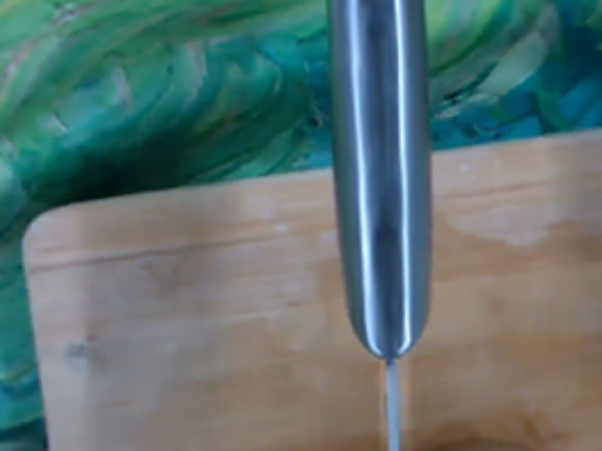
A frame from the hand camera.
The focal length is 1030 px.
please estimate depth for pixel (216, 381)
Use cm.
roughly 27.6 centimeters
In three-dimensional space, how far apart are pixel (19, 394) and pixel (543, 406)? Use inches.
roughly 6.3 inches
